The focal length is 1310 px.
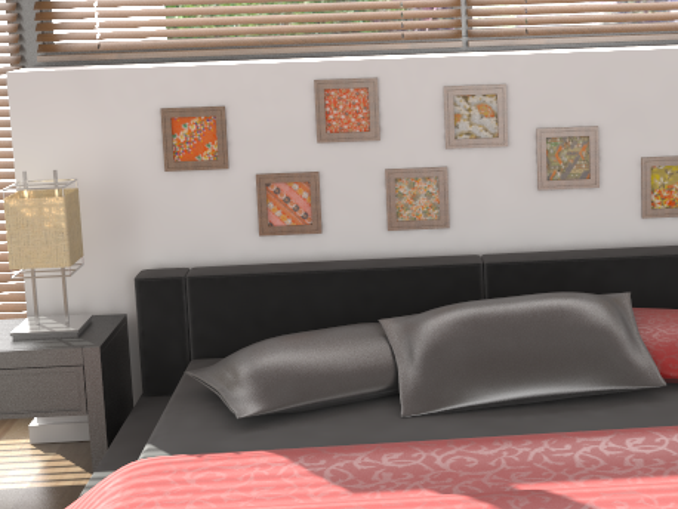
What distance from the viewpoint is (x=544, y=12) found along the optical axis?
4.35 m

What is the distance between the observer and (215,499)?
290cm

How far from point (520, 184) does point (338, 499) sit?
65.1 inches

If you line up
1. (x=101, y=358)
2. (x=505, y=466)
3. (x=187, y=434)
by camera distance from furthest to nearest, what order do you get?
(x=101, y=358) → (x=187, y=434) → (x=505, y=466)

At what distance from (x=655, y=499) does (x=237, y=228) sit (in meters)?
1.96

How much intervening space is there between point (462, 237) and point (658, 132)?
719 millimetres

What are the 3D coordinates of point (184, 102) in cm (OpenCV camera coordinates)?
(-48, -48, 419)

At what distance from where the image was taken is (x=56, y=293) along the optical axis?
14.2 feet

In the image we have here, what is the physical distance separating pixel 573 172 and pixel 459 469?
151 cm

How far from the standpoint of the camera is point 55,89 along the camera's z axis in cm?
419

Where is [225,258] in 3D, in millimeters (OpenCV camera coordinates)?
(-360, 10, 4282)

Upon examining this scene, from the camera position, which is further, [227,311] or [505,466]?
[227,311]

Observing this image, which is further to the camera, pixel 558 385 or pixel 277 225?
pixel 277 225

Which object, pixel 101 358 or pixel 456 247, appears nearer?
pixel 101 358

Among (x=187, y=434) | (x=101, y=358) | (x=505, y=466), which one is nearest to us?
(x=505, y=466)

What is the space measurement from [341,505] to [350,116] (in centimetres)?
171

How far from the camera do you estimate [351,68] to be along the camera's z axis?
415 cm

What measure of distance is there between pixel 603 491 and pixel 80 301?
2.14 m

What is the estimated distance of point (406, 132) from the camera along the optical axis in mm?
4179

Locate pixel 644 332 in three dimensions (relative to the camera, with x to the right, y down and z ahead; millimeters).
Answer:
(862, 221, 3655)

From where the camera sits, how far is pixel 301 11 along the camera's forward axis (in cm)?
438

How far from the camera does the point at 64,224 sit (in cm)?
397

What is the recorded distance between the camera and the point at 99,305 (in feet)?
14.2
